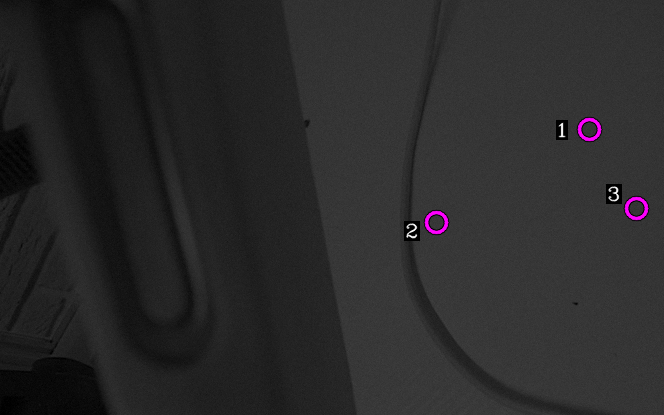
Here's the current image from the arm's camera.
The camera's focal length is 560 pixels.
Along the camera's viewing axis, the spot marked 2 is 32 centimeters out.
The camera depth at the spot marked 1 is 27 centimeters.
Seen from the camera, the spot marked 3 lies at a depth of 24 centimeters.
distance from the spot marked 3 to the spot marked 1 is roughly 4 centimeters
